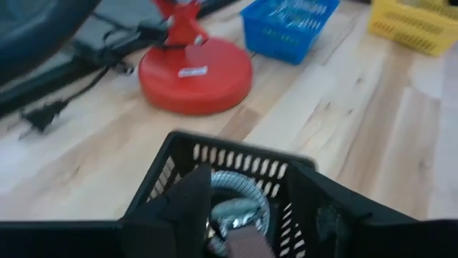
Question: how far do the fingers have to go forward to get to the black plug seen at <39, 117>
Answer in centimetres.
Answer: around 12.2 cm

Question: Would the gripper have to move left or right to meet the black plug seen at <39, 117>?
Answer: left

